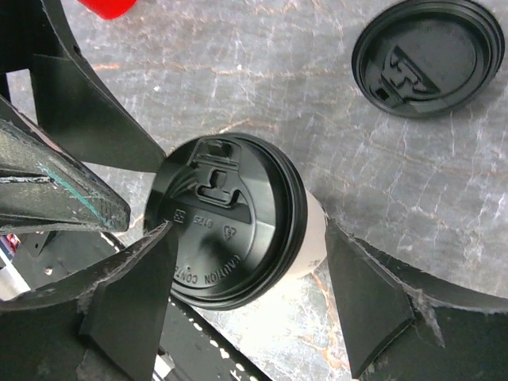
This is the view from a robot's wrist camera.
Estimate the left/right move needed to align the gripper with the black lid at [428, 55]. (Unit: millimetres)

right: 125

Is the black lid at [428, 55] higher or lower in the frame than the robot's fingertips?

higher

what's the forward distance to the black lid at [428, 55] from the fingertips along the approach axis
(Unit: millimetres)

147

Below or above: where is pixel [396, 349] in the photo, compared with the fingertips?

below

